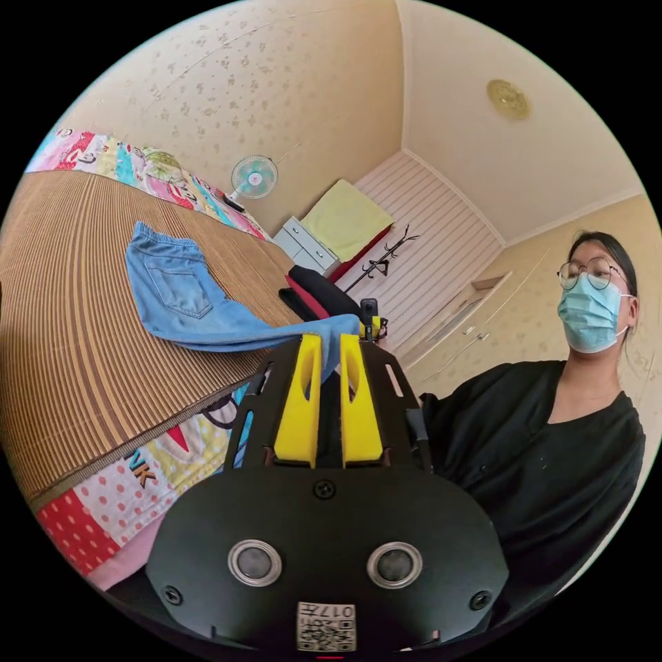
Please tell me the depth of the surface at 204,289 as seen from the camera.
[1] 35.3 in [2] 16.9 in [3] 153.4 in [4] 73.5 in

[2]

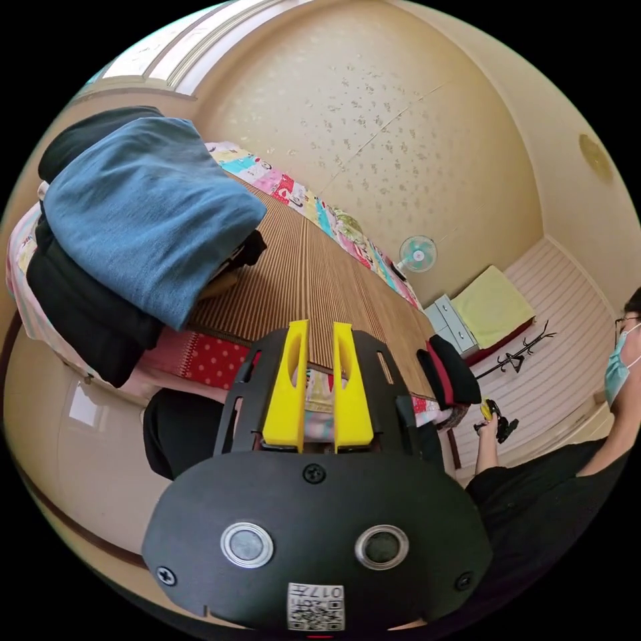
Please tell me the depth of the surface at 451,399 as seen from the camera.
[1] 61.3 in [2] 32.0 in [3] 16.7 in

[2]

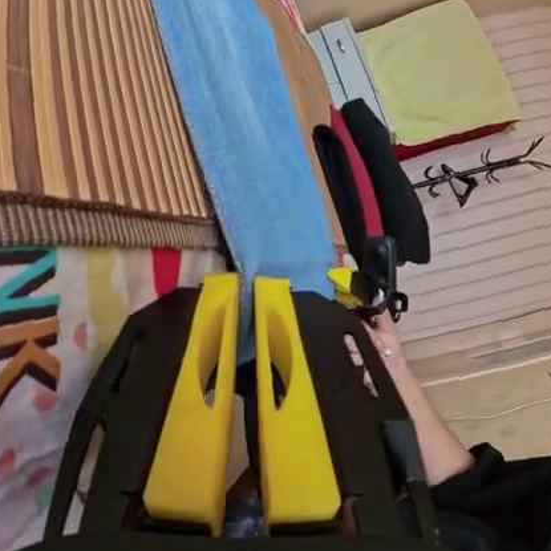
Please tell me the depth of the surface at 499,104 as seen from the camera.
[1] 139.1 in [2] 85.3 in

[2]

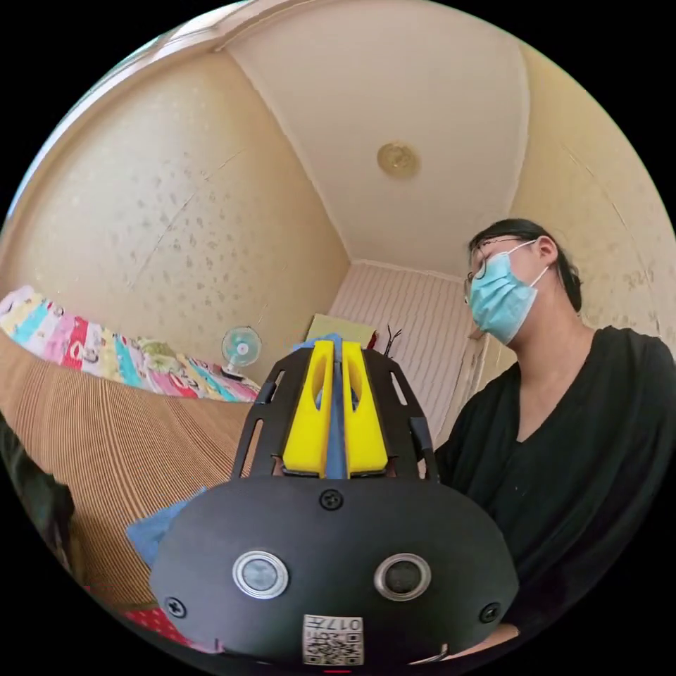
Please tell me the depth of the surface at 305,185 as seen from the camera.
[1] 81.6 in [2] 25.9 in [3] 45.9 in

[1]

